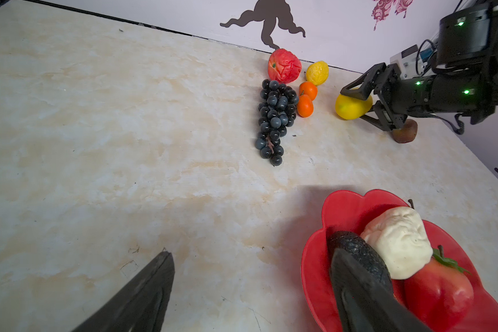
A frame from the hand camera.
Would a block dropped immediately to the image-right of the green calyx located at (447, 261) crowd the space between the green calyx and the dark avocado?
no
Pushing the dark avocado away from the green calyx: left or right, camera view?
left
